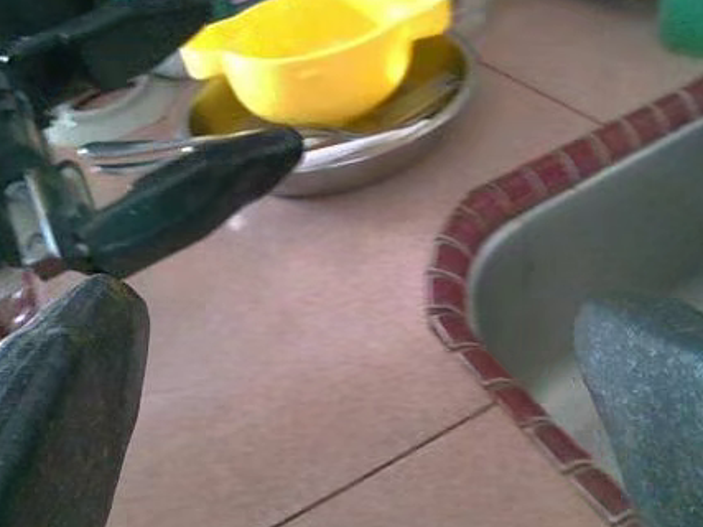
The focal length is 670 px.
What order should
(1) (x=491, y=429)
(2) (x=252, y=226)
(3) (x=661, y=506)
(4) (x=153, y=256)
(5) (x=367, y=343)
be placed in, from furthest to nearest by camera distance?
(2) (x=252, y=226), (5) (x=367, y=343), (1) (x=491, y=429), (4) (x=153, y=256), (3) (x=661, y=506)

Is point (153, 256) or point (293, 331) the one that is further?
point (293, 331)

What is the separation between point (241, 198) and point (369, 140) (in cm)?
12.4

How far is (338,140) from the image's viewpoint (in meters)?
0.317

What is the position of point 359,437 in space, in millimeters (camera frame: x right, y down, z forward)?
(2, 60, 228)

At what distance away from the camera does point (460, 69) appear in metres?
0.351

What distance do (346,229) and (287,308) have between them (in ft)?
0.177

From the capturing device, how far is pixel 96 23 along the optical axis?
0.756ft

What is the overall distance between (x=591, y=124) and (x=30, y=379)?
1.074ft

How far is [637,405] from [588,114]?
0.294 meters

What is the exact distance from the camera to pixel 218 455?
23.2cm

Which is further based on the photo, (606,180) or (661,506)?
(606,180)

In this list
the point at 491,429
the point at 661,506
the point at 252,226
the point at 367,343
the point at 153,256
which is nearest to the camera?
the point at 661,506

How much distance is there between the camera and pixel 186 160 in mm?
189

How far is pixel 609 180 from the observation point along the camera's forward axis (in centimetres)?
33.5

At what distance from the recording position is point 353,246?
11.94 inches

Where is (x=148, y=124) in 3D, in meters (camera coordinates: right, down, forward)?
(-0.136, -0.093, 0.432)

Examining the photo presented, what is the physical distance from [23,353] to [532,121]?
0.322 m

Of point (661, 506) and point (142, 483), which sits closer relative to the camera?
point (661, 506)

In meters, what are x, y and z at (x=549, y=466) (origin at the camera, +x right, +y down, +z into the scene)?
(0.061, 0.063, 0.209)

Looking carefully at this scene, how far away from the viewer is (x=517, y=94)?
14.65 inches

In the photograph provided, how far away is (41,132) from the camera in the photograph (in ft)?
0.708

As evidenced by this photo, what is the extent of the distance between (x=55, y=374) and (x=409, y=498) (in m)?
0.162
